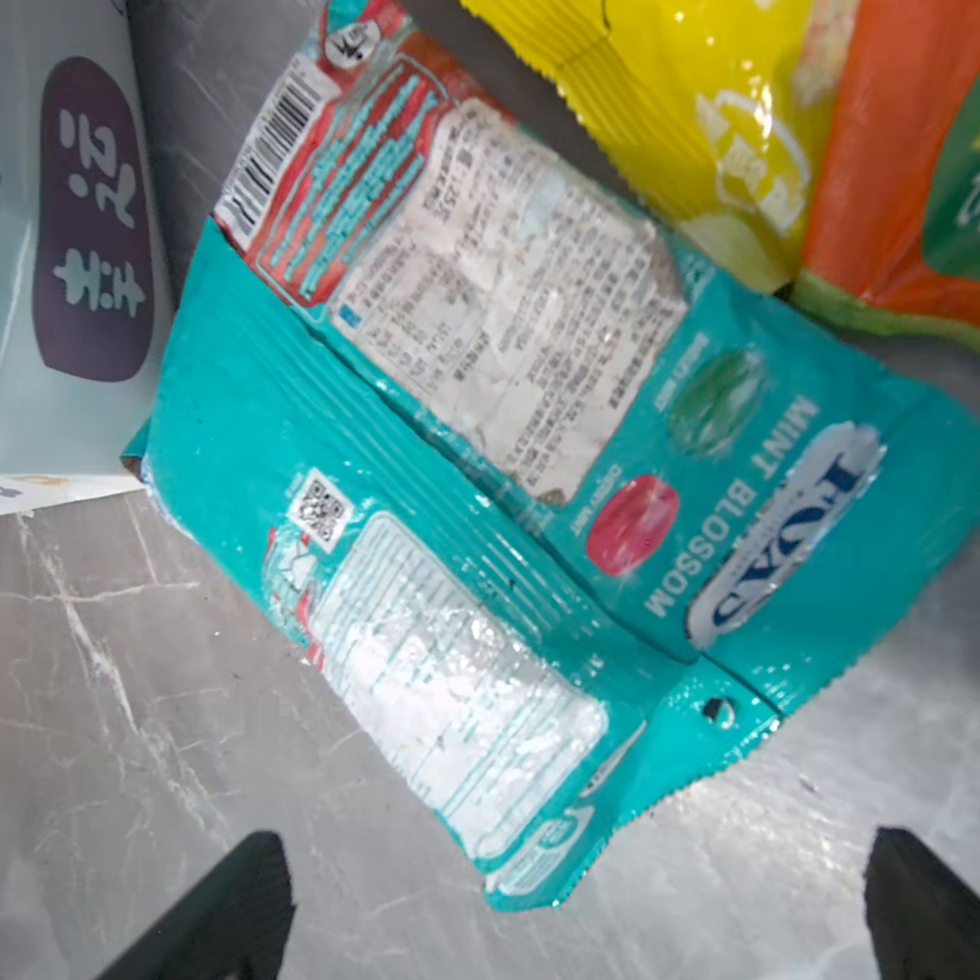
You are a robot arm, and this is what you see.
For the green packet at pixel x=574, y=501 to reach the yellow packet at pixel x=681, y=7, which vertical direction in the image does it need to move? up
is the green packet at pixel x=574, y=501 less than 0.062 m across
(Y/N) N
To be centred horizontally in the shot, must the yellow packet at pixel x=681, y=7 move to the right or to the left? left
